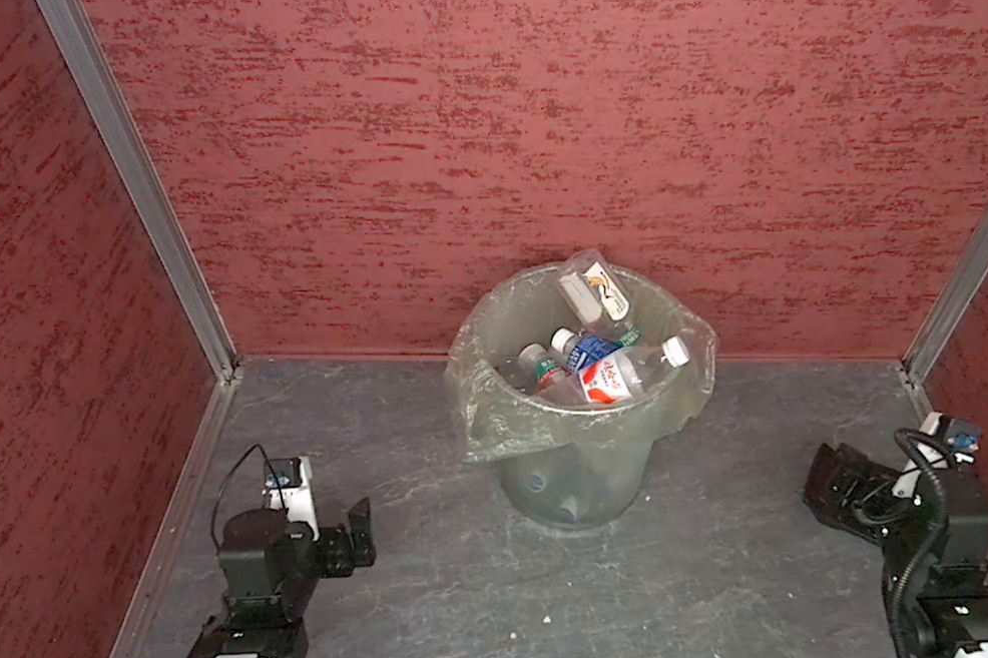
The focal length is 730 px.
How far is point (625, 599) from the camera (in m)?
0.963
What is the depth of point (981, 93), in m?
0.912
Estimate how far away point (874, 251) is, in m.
1.097
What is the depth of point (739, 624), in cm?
94.4
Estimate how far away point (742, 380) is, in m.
1.227
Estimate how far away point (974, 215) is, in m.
1.050
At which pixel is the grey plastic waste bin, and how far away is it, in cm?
(572, 468), 91.6 cm
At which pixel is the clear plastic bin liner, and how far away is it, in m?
(496, 414), 0.820 m
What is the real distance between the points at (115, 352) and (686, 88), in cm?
81.5
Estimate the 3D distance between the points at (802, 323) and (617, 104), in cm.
50.4
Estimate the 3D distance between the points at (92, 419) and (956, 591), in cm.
98.2
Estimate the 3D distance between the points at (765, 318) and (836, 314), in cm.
11.5
